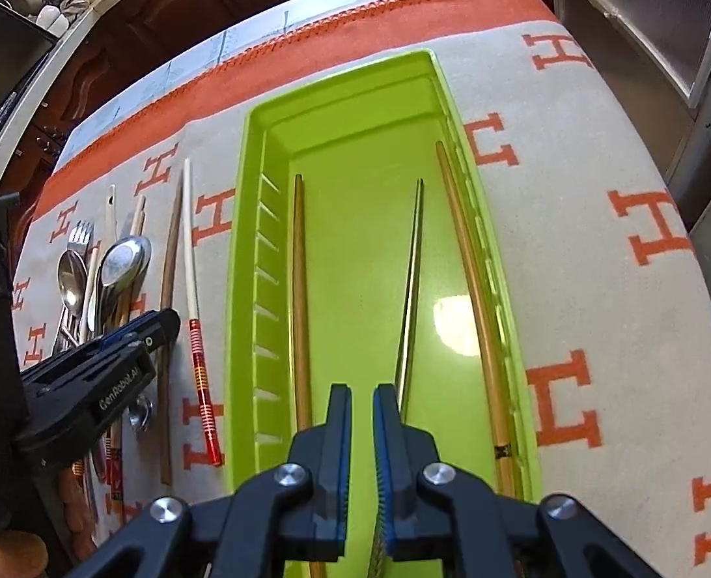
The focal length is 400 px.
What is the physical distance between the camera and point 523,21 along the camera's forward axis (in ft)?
0.789

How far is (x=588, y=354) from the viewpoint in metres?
0.153

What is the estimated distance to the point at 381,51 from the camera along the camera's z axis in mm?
275

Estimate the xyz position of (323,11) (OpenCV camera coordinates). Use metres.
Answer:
(-0.034, -0.289, 0.342)

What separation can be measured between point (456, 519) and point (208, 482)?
177 millimetres

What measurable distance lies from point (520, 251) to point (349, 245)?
90 mm

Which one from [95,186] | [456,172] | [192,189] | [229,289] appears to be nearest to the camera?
[229,289]

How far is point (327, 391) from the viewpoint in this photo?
0.189 meters

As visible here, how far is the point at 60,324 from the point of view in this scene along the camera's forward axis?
289mm

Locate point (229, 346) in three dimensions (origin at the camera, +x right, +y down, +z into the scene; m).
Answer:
(-0.054, 0.025, 0.165)

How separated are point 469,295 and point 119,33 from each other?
1.103 m

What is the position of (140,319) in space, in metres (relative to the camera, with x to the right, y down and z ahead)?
(-0.131, 0.018, 0.218)

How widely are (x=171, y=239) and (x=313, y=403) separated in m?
0.171

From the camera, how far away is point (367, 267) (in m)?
0.206

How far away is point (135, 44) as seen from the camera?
31.24 inches

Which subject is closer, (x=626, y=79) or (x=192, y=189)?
(x=192, y=189)

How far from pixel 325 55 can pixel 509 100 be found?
0.169 metres

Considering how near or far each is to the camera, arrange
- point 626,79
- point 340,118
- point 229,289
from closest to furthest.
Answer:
1. point 229,289
2. point 340,118
3. point 626,79

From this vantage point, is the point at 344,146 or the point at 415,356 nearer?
the point at 415,356

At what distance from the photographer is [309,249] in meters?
0.223

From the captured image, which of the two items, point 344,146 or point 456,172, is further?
point 344,146

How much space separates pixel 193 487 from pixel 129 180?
0.962ft

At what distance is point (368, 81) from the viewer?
211 mm
